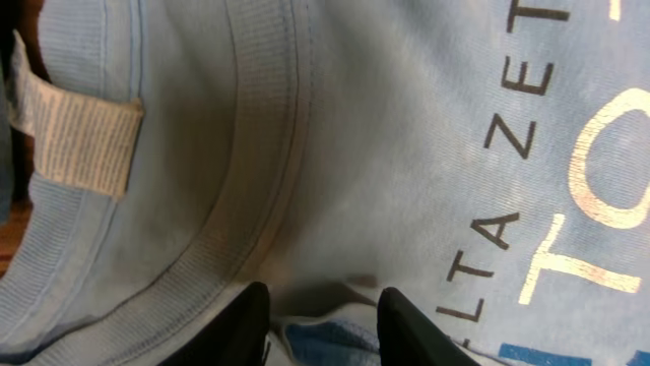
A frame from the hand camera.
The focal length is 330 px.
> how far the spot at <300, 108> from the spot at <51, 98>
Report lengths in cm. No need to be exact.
6 centimetres
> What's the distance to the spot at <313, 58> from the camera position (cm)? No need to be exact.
9 centimetres
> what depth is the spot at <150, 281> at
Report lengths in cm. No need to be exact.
11 centimetres
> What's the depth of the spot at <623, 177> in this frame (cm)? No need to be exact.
10 centimetres
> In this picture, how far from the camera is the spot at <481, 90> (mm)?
92 millimetres
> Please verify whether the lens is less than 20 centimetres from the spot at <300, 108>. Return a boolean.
True
